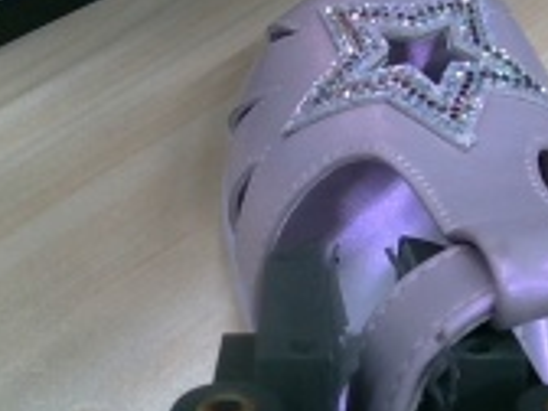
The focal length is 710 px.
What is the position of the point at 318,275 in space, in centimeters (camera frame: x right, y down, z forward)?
(0.6, 0.9, 9.1)

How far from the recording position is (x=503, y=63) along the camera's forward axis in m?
0.112

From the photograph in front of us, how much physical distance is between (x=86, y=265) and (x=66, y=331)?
0.050 ft

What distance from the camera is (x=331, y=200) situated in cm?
10.5

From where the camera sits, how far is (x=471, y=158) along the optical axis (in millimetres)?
97

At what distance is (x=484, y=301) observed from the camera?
0.078m

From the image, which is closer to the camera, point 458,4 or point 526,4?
point 458,4

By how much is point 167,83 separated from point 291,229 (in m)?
0.089

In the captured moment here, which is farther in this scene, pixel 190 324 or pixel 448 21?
pixel 190 324

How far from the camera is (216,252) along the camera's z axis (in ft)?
0.516

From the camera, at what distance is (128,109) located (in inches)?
6.97

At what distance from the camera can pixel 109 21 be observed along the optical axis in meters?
0.193

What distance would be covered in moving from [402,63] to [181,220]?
6.6 centimetres

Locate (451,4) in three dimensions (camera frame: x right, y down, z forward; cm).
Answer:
(3.0, -3.4, 12.3)

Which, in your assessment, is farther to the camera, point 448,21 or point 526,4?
point 526,4

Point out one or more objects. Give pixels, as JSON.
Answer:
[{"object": "lilac sandal", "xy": [419, 73]}]

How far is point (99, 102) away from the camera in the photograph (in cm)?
17.8

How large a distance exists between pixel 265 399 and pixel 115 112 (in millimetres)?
121
